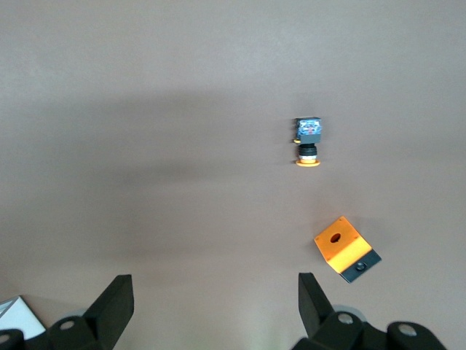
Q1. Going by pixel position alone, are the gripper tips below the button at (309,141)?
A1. yes

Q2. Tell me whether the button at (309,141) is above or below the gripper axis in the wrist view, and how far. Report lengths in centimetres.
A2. 8.1 cm up

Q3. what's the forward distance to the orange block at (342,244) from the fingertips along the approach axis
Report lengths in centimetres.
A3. 29.9 cm

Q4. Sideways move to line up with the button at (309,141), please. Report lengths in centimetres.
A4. 13.2 cm right

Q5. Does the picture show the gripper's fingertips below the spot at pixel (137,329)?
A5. no

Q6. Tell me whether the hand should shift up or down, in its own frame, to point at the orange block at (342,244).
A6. down

